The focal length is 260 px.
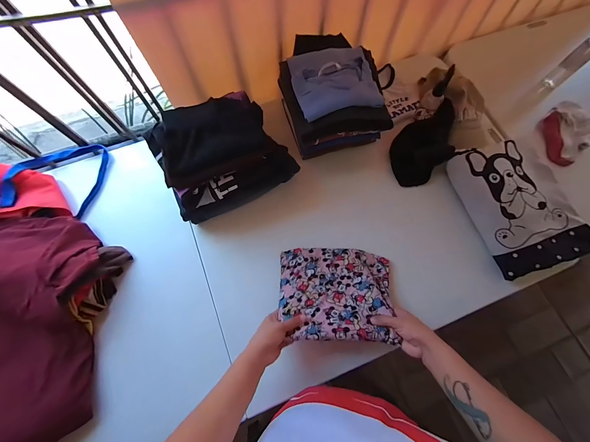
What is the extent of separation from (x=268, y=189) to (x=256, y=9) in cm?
39.2

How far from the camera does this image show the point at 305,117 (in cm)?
57.7

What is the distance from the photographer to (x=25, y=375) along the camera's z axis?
553 mm

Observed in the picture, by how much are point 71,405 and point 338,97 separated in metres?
0.84

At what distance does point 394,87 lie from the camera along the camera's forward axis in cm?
82.0

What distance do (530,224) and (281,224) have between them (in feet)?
2.13

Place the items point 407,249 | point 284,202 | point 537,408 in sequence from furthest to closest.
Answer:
1. point 537,408
2. point 284,202
3. point 407,249

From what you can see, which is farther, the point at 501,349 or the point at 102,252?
the point at 501,349

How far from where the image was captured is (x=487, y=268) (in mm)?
641

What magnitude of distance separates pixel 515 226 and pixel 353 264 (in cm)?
38.0

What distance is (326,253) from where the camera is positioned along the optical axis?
621mm

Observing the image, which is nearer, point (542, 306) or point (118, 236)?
point (118, 236)

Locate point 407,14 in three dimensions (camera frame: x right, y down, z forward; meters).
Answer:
(0.313, -0.575, 0.719)

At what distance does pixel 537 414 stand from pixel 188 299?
1583mm

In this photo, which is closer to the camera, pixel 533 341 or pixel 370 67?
pixel 370 67

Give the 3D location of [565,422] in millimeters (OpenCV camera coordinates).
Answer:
(1221, 911, 1167)

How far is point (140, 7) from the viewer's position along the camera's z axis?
0.48 m

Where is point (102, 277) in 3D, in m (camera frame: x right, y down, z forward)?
(-0.436, 0.129, 0.585)

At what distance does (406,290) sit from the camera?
0.80 metres

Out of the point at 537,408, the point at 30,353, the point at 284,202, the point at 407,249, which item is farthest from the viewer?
the point at 537,408

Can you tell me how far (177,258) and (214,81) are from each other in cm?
47.6

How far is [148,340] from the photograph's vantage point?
0.66 m

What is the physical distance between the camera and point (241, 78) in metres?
0.69
